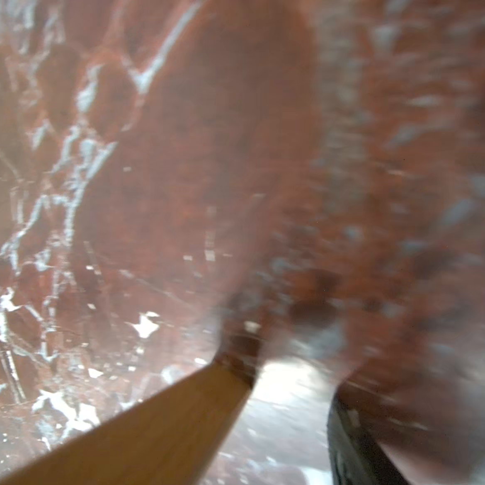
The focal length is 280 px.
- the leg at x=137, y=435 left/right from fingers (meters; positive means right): -0.03
